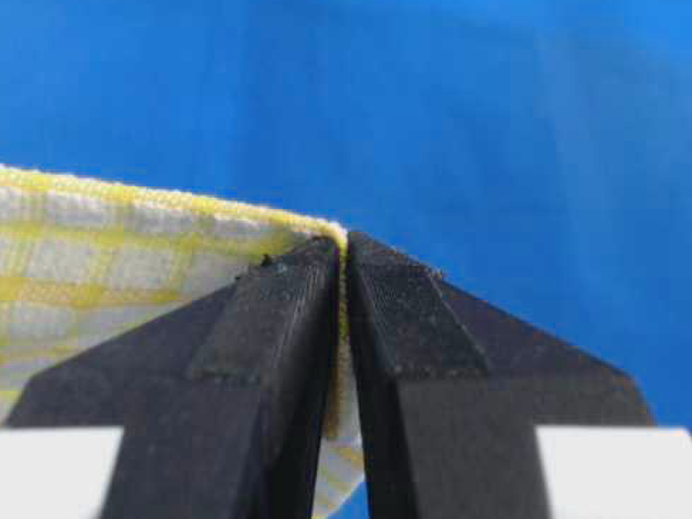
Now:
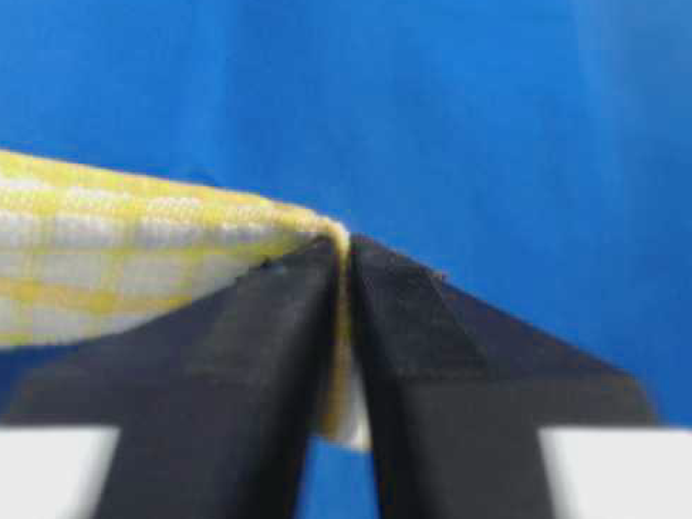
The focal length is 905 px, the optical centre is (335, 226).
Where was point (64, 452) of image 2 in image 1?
on the gripper
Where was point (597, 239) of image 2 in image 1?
hidden
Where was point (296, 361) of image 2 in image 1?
on the gripper
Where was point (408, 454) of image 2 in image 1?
on the gripper
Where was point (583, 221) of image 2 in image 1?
hidden
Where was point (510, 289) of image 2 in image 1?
hidden
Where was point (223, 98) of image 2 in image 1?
hidden
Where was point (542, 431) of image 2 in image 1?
on the gripper
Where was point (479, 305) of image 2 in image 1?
on the gripper
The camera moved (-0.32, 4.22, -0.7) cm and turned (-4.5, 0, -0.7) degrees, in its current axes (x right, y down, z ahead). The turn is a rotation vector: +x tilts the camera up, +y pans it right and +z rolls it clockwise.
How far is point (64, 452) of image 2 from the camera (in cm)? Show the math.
Match in image 1: it moves with the camera, so can't triangulate
Estimated depth ~ 7.8 cm
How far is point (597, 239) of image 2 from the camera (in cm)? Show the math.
Match in image 1: hidden, so can't triangulate
Estimated depth ~ 29.4 cm
